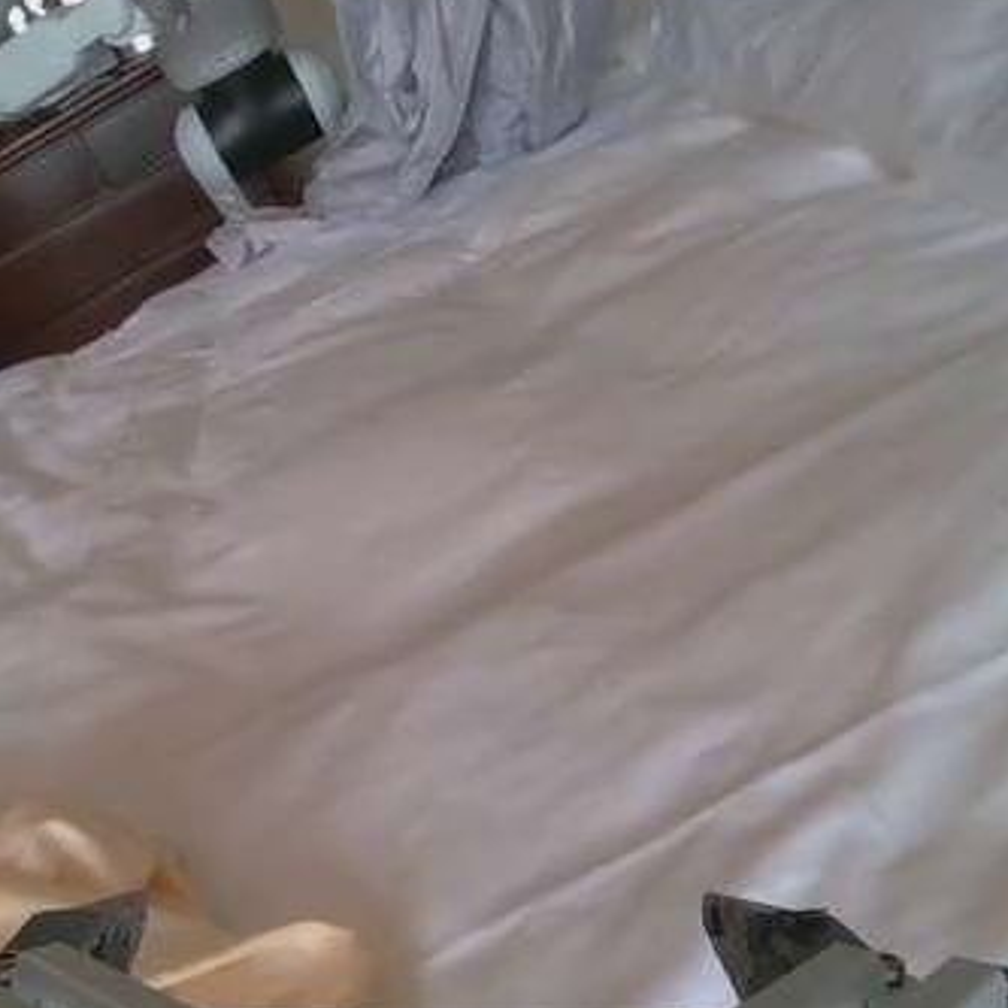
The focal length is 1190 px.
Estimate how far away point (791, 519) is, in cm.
49.8
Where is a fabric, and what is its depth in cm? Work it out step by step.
Pixel: (476, 16)
Opposite edges: (349, 63), (603, 63)
Apparent span = 603 - 349 = 254 px
Real span: about 27.8 cm
Distance = focal length * real span / apparent span = 1190 * 27.8 / 254 = 130.2 cm
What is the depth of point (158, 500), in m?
0.921
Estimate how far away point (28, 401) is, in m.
1.501
